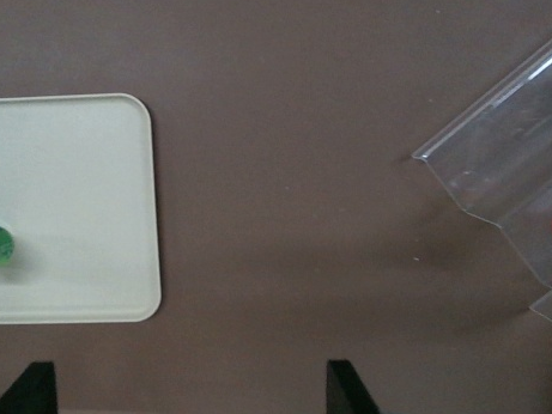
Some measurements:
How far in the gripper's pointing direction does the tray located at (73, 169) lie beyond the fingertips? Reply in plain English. Roughly 15.3 in.
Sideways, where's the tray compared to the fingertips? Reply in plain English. My estimate is 6.5 in to the left.
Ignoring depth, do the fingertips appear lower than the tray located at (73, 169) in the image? Yes.
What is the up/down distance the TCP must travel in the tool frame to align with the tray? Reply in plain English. Just 1.8 in up.
